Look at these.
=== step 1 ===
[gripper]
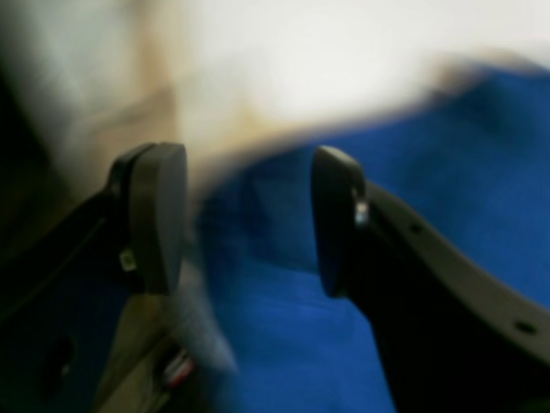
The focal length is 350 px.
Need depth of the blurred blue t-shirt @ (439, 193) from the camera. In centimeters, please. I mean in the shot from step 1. 21.8
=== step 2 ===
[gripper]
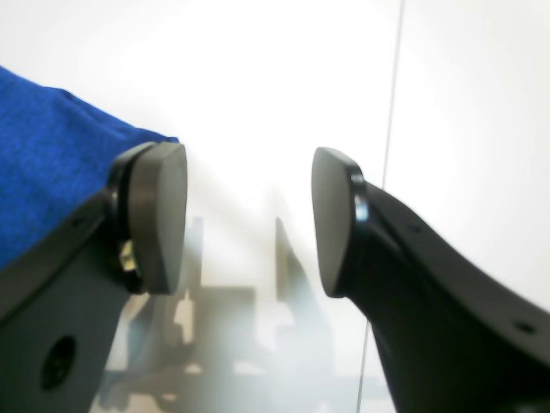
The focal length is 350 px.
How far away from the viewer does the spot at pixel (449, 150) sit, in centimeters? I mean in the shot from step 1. 21.7
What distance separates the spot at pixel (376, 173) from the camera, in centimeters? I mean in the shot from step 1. 21.9
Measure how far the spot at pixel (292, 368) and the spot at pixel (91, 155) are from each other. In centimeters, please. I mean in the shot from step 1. 19.8
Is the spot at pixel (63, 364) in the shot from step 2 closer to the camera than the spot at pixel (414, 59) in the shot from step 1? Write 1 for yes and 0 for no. 1
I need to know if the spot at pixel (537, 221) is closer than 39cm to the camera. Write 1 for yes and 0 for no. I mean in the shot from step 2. 1
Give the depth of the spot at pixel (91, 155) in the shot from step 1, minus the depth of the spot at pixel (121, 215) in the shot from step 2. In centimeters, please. 15.1
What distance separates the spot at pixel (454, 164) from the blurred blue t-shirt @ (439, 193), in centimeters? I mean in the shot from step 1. 2.0
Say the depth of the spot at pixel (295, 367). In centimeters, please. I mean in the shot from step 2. 20.2
